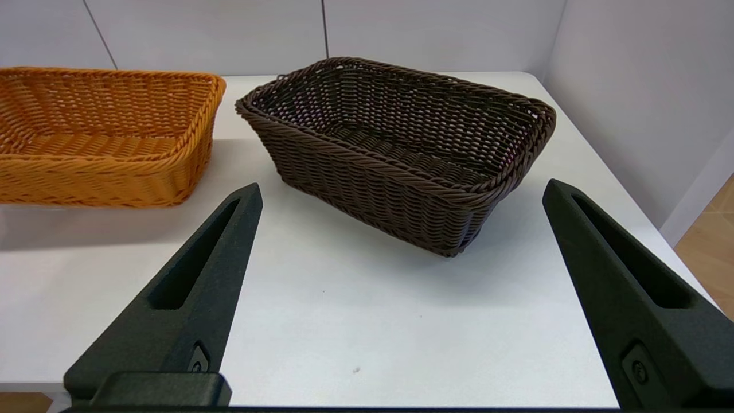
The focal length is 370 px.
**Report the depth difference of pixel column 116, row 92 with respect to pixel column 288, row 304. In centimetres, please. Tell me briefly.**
Pixel column 116, row 92 sits 17.0 cm further back.

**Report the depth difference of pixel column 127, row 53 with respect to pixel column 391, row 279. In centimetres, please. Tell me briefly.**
Pixel column 127, row 53 sits 35.6 cm further back.

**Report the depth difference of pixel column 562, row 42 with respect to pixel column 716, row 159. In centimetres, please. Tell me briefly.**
Pixel column 562, row 42 sits 28.3 cm further back.

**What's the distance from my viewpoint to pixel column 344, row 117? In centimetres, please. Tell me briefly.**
The camera is 52.1 cm from pixel column 344, row 117.

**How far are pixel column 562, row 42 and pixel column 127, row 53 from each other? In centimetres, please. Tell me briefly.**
78.5 cm or so.

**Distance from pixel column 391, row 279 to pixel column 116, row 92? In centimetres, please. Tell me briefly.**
My estimate is 44.2 cm.

